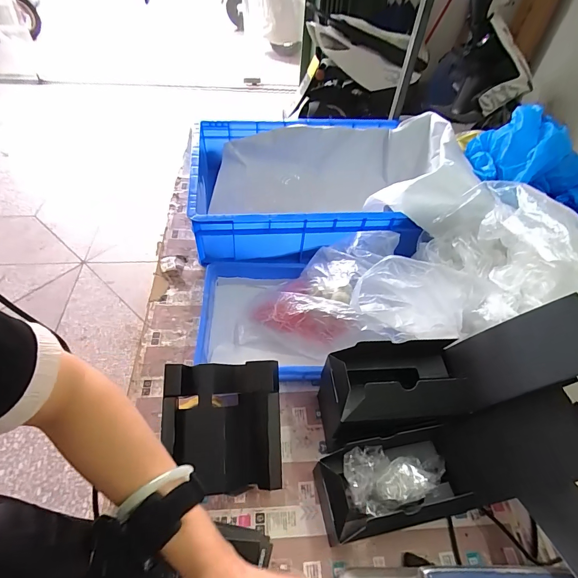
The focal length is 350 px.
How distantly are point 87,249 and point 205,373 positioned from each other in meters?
1.736

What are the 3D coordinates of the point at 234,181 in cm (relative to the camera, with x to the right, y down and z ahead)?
(-15.5, -30.4, 99.3)

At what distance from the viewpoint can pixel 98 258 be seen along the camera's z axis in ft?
6.214

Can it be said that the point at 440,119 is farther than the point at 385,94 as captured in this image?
No

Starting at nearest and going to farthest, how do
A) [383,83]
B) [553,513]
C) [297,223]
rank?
1. [553,513]
2. [297,223]
3. [383,83]

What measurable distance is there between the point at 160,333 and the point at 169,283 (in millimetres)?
131

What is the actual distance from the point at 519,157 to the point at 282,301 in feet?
2.117

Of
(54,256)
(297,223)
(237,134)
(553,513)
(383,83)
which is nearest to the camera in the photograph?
(553,513)

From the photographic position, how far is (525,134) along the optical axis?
0.817 metres

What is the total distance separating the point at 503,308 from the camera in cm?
55.9

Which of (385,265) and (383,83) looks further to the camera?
(383,83)

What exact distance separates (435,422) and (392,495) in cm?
11.1

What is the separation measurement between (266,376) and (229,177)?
664 millimetres

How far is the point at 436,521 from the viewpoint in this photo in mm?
515

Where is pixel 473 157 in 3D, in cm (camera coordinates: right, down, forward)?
(44.1, -31.3, 83.6)

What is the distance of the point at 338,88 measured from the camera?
8.237 feet

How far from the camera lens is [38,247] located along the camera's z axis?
187.0 centimetres

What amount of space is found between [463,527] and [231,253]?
0.630 metres

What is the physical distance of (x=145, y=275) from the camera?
1.884 meters

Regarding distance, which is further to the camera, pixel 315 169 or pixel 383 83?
pixel 383 83

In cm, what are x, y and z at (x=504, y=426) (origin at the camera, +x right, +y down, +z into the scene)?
(28.0, 17.9, 45.5)

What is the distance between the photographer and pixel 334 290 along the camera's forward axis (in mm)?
617

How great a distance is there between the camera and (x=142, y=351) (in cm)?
64.8
